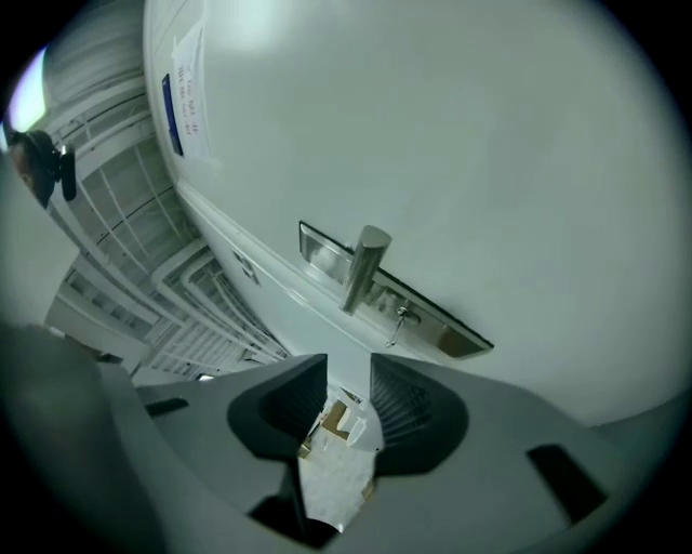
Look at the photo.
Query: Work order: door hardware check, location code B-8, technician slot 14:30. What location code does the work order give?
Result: The work order gives the location code B-8.
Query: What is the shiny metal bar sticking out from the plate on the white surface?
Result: A door handle
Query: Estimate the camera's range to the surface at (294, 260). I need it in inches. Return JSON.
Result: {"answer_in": 12.8}
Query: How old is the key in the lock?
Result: I can't tell the key's age from the photo.
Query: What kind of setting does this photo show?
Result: It shows an indoor space beside a large white door, with pale beams or pipes overhead.
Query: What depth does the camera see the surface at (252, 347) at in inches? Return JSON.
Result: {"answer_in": 103.1}
